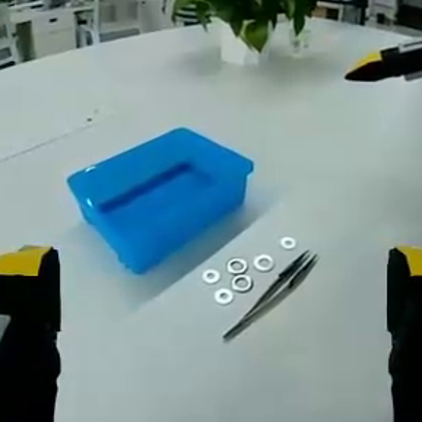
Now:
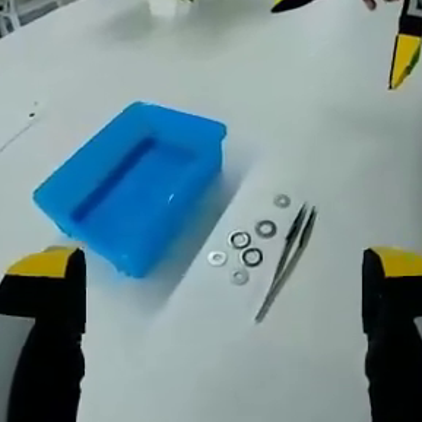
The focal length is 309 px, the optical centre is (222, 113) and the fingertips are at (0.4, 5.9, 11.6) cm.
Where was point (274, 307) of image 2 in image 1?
[247, 332]
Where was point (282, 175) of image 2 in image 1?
[296, 220]
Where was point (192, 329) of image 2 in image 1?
[166, 330]
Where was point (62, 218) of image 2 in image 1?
[89, 206]
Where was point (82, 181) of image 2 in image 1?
[116, 183]
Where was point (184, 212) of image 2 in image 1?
[196, 230]
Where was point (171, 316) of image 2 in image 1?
[155, 315]
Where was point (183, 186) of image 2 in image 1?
[203, 207]
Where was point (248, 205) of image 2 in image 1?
[256, 239]
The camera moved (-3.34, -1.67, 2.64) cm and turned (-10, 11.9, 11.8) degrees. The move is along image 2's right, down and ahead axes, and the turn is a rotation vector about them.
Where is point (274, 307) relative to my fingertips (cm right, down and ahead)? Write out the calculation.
In image 1: (247, 332)
Lens distortion: too large to triangulate
Estimated depth ≈ 20.2 cm
Right of the camera ≈ 4.0 cm
Down from the camera ≈ 15.0 cm
Offset = (right, down, depth) - fingertips = (4.0, 15.0, 20.2) - (0.4, 5.9, 11.6) = (3.6, 9.1, 8.6) cm
Would closing now pinch that exact spot? no
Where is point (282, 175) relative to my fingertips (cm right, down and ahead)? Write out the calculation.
In image 1: (296, 220)
Lens distortion: too large to triangulate
Estimated depth ≈ 31.7 cm
Right of the camera ≈ 6.3 cm
Down from the camera ≈ 6.6 cm
Offset = (right, down, depth) - fingertips = (6.3, 6.6, 31.7) - (0.4, 5.9, 11.6) = (5.9, 0.7, 20.1) cm
Would closing now pinch that exact spot? no
